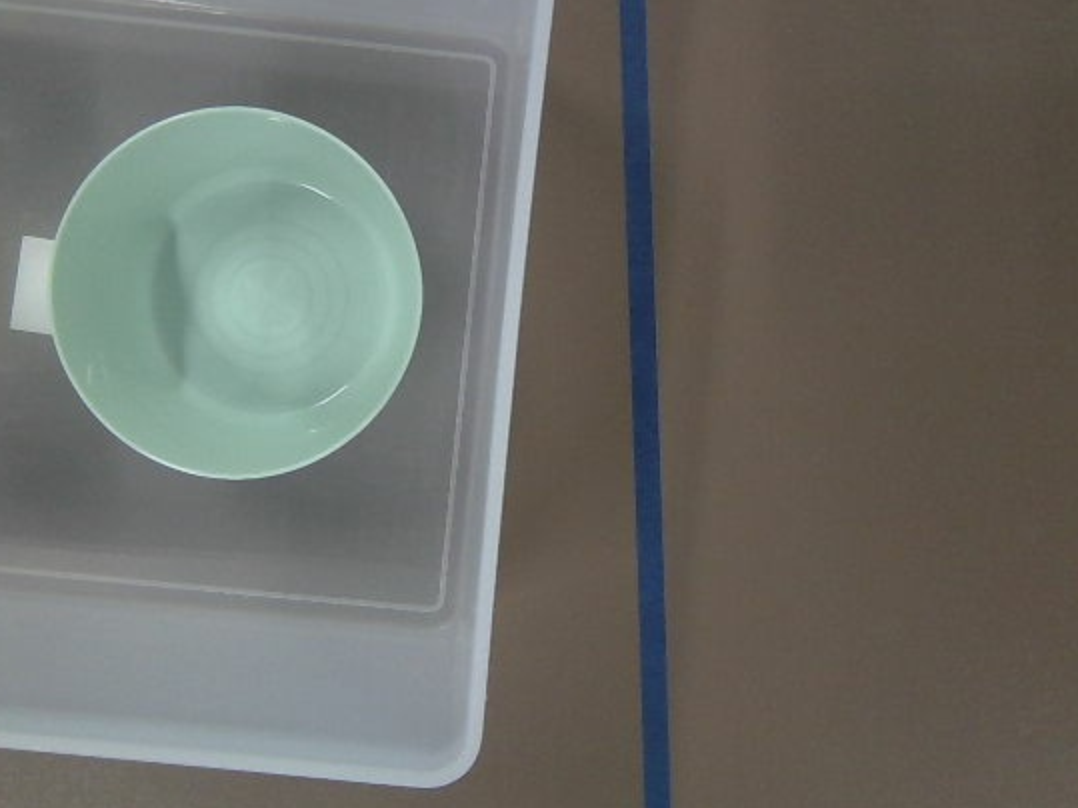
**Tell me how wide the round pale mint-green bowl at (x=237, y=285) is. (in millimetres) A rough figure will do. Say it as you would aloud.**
one hundred eighteen millimetres

